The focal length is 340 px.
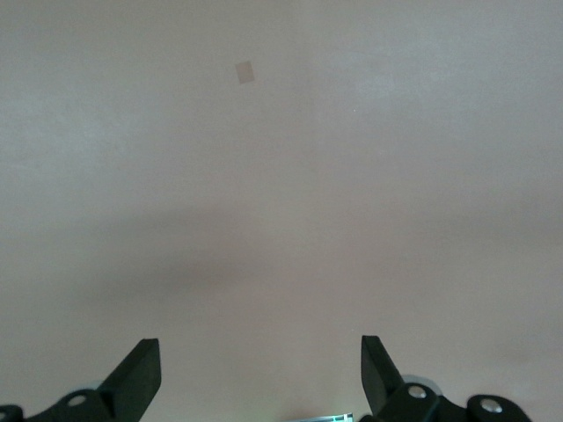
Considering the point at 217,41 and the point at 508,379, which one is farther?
the point at 508,379

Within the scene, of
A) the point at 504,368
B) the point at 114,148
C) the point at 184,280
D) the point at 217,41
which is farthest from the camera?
the point at 504,368

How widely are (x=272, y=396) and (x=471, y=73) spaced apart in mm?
656

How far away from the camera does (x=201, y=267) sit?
0.587 metres

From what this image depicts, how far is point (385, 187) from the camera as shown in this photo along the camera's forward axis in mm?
557

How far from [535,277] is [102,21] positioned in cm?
81.8

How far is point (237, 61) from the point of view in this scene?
1.678 ft

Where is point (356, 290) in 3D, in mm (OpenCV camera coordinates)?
(127, 133, 599)

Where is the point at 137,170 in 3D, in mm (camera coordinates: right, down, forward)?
(-236, -72, 548)

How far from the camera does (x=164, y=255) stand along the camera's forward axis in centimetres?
58.1

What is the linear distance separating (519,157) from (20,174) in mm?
809

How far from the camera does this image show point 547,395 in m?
0.653

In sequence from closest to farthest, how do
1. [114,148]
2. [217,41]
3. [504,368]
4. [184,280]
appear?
[217,41]
[114,148]
[184,280]
[504,368]

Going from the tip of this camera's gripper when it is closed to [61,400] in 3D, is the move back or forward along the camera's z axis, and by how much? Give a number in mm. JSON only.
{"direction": "back", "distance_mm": 62}

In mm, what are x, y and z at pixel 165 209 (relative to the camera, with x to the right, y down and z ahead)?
(-196, -9, 563)

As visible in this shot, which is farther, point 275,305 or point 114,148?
point 275,305

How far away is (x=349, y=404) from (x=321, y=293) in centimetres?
24.4

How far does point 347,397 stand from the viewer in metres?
0.650

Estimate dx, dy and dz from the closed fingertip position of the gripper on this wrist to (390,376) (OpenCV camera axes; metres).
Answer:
(0.046, -0.007, -0.049)

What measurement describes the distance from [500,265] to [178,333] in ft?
1.919

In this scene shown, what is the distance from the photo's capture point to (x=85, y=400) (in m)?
0.103

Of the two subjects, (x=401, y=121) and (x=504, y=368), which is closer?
(x=401, y=121)

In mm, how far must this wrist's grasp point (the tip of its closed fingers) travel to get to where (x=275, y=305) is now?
451

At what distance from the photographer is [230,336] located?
618 mm

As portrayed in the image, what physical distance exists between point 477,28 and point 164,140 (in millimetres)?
503

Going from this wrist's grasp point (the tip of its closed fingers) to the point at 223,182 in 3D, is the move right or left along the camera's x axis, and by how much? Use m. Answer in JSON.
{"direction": "left", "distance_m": 0.089}

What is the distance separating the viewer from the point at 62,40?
0.503 metres
